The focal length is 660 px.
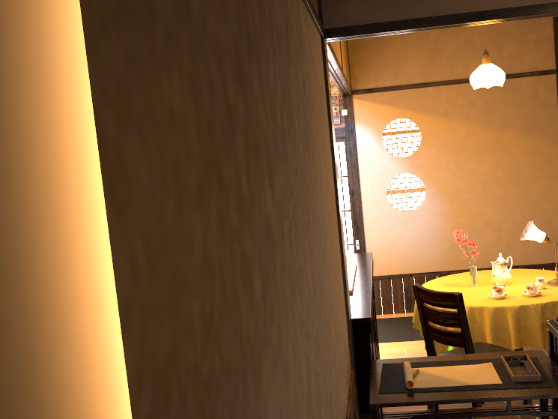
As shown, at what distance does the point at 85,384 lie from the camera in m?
0.63

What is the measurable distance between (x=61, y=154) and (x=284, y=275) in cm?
89

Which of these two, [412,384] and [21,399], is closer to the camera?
[21,399]

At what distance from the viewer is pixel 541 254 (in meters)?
7.04

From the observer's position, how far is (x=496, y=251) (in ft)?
23.3

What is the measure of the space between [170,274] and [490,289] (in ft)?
15.5

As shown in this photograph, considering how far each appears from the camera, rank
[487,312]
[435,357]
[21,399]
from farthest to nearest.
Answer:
[487,312]
[435,357]
[21,399]

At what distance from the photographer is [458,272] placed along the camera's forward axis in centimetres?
718

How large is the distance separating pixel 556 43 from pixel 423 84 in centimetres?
142

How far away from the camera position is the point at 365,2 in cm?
330

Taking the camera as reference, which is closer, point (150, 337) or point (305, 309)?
point (150, 337)

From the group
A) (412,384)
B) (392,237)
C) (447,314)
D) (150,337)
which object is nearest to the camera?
(150,337)

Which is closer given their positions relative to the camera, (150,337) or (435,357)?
(150,337)

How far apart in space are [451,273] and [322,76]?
181 inches

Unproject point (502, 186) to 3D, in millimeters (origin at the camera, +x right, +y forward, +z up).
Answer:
(2407, 7033, 250)

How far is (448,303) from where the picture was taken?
4017 mm

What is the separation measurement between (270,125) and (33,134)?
91 cm

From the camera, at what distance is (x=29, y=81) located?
574 millimetres

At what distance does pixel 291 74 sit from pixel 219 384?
48.7 inches

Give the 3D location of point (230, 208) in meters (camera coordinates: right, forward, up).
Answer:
(-0.07, 1.00, 0.00)

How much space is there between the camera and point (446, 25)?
3.24m

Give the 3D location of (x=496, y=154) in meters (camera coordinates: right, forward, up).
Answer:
(2.32, 7.01, 0.59)

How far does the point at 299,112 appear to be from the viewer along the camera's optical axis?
79.7 inches
